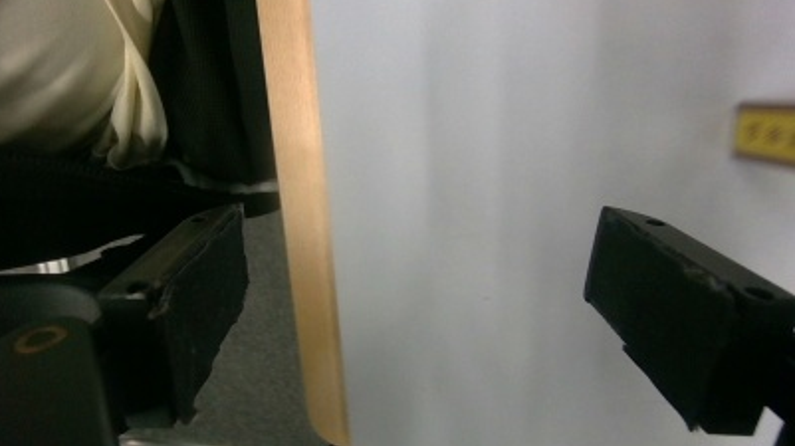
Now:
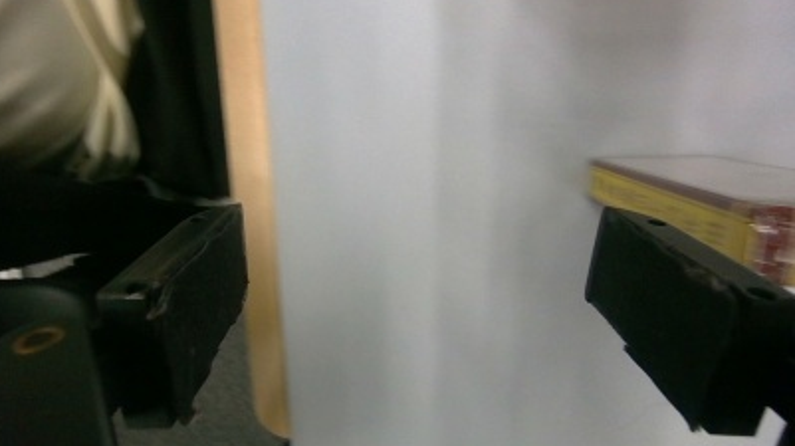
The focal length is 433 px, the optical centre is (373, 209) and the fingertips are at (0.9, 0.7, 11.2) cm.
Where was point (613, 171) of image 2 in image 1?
[777, 111]
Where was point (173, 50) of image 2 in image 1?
[201, 11]
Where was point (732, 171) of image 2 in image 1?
out of view
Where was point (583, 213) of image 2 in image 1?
[726, 176]
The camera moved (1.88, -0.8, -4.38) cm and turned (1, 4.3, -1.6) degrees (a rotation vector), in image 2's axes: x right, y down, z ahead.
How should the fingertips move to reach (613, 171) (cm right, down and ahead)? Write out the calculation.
In image 1: (777, 111)
Lens distortion: small
Without the rotation = (777, 111) rotated by (-1, -4.3, 1.6) degrees = (721, 135)
Shift in x = 721 - 613 = 108 px
Pixels from centre = 721 - 373 = 348 px
Depth = (focal length × move right - pixels from centre × move ahead) / shift = (433 × 1.88 - 348 × (-4.38)) / 108 = (814.04 - (-1524.24)) / 108 = 2338.28 / 108 = 21.7 cm
Right of the camera = (x - centre x) × depth / focal length = (613 - 373) × 21.7 / 433 = 12.0 cm
Down from the camera = (y - centre y) × depth / focal length = (171 - 209) × 21.7 / 433 = -1.9 cm
Offset = (right, down, depth) - fingertips = (12.0, -1.9, 21.7) - (0.9, 0.7, 11.2) = (11.1, -2.6, 10.5) cm
Is that point where the fingertips would close? no
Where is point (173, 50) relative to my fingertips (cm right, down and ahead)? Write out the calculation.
In image 1: (201, 11)
Lens distortion: small
Without the rotation = (201, 11) rotated by (-1, -4.3, 1.6) degrees = (169, 8)
Shift in y = 8 - 50 = -42 px
Pixels from centre = 8 - 209 = -201 px
Depth = (focal length × move down - pixels from centre × move ahead) / shift = (433 × (-0.8) - (-201) × (-4.38)) / (-42) = (-346.4 - 880.38) / (-42) = -1226.78 / (-42) = 29.2 cm
Right of the camera ≈ -13.7 cm
Down from the camera ≈ -10.9 cm
Offset = (right, down, depth) - fingertips = (-13.7, -10.9, 29.2) - (0.9, 0.7, 11.2) = (-14.6, -11.6, 18.0) cm
Is that point where the fingertips would close? no
